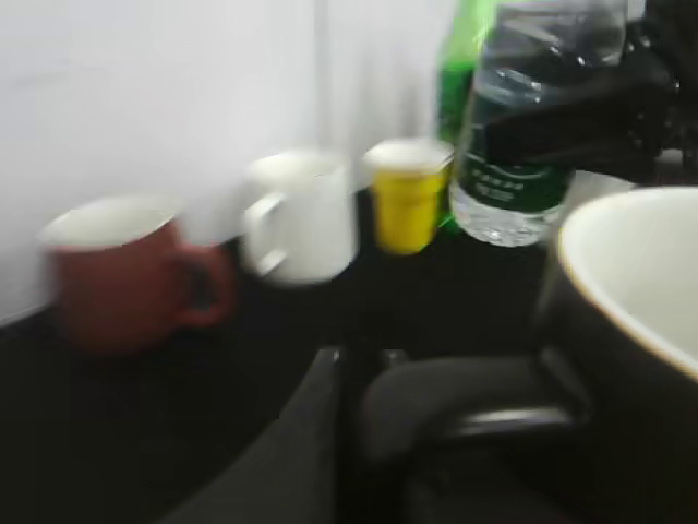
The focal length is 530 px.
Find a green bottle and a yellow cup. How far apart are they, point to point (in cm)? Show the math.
Green bottle: pixel (464, 66), depth ≈ 47.6 cm
Yellow cup: pixel (409, 195), depth ≈ 47.1 cm
Difference in the image plane ≈ 12.5 cm
Depth difference = 47.6 − 47.1 = 0.5 cm
Total distance = √(difference in the image plane² + depth difference²) = √(12.5² + 0.5²) = 12.5 cm
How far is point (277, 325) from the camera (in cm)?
38.2
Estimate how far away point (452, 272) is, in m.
0.45
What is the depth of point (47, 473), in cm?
26.6
